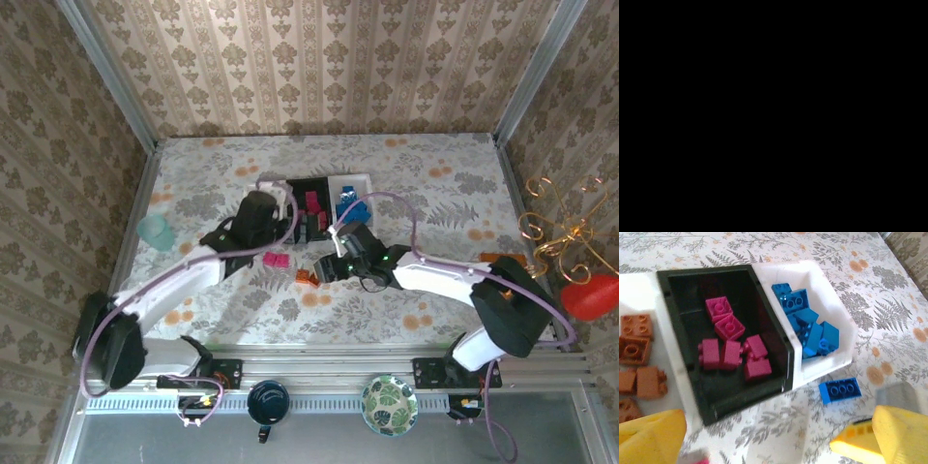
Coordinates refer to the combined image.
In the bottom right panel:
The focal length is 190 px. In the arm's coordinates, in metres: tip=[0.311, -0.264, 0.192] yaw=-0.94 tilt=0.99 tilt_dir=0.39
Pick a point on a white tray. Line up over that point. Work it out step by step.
White tray: at (640, 285)
Spot straight below the gripper: (731, 437)
Error right in the picture ≈ -0.125 m
Error up in the picture ≈ 0.147 m
Picture right, in the arm's axes = (cos(yaw), sin(yaw)) = (cos(-0.94), sin(-0.94)) = (0.590, -0.808)
Picture up, in the arm's axes = (-sin(yaw), cos(yaw)) = (0.808, 0.590)
Move = error right * picture right + error up * picture up = -0.125 * (0.590, -0.808) + 0.147 * (0.808, 0.590) = (0.045, 0.188) m
New position = tip + move = (0.311, -0.264) + (0.045, 0.188) = (0.356, -0.076) m
Length of the move = sqrt(0.045^2 + 0.188^2) = 0.193 m
Lined up before moving (within 0.02 m)? 0.193 >= 0.02, so no
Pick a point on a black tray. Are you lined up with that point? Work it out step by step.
Black tray: at (686, 290)
Spot straight below the gripper: (731, 437)
Error right in the picture ≈ -0.083 m
Error up in the picture ≈ 0.170 m
Picture right, in the arm's axes = (cos(yaw), sin(yaw)) = (cos(-0.94), sin(-0.94)) = (0.590, -0.808)
Picture up, in the arm's axes = (-sin(yaw), cos(yaw)) = (0.808, 0.590)
Move = error right * picture right + error up * picture up = -0.083 * (0.590, -0.808) + 0.170 * (0.808, 0.590) = (0.088, 0.167) m
New position = tip + move = (0.311, -0.264) + (0.088, 0.167) = (0.399, -0.097) m
Length of the move = sqrt(0.088^2 + 0.167^2) = 0.189 m
Lined up (within 0.02 m)? 0.189 >= 0.02, so no
